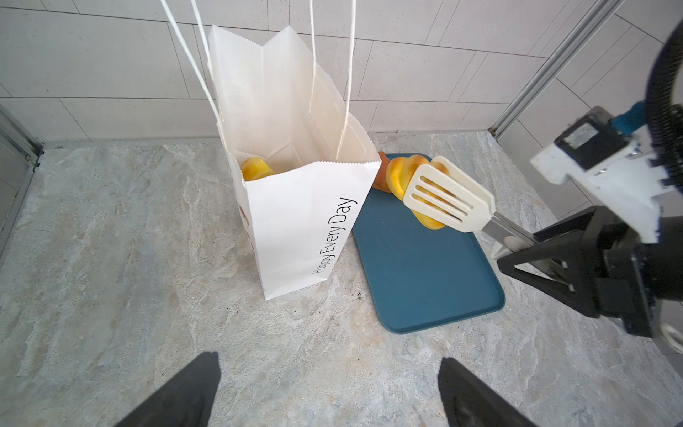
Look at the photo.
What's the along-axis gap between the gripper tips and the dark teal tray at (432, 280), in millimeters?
about 304 mm
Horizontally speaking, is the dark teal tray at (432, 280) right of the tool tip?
yes
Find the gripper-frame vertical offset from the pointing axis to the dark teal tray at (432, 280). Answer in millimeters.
down 208 mm
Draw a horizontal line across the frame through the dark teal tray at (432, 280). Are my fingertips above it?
no
